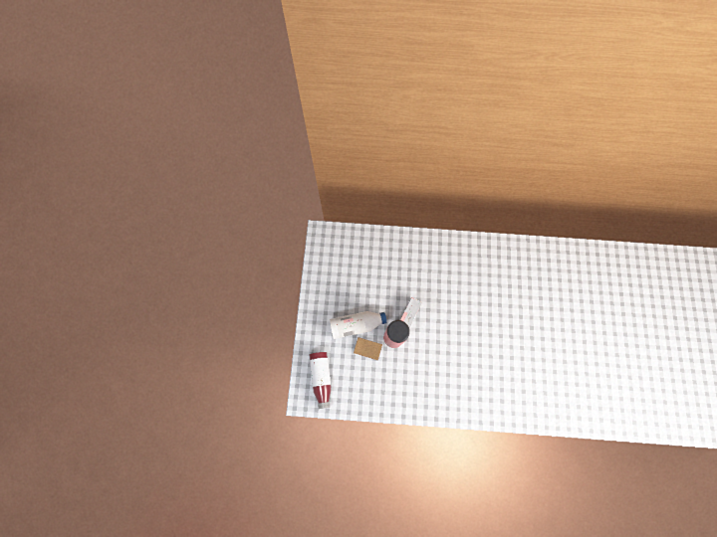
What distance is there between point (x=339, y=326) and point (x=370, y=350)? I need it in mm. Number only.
104
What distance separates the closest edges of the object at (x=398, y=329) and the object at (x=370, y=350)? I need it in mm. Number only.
8
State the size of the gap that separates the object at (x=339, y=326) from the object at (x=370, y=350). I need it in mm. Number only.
9
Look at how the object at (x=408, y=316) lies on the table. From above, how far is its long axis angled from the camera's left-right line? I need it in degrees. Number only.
63
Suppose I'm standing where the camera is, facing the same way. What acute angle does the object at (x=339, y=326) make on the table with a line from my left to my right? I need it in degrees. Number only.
12
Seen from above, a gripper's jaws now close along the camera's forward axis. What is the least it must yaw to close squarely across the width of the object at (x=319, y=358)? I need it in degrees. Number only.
82
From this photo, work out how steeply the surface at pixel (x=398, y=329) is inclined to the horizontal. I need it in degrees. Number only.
0
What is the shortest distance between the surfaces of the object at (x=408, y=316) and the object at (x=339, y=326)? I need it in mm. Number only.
28
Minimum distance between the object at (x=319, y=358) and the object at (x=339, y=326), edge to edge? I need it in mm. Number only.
36
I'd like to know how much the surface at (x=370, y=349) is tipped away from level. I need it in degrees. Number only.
0
